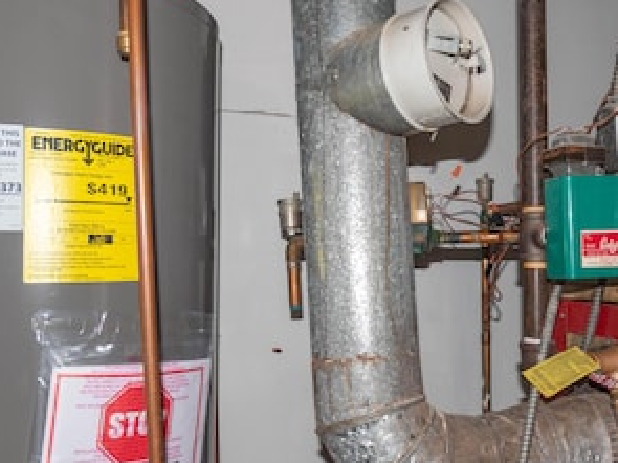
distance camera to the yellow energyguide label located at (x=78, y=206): 98.6 cm
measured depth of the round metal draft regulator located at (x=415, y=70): 101.8 cm
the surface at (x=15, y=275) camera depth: 96.2 cm
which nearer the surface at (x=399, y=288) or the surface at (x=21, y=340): The surface at (x=21, y=340)
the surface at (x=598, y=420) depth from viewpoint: 130.2 cm
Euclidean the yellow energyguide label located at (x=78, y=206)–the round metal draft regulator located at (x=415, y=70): 43.9 cm
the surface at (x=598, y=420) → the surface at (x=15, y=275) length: 84.9 cm
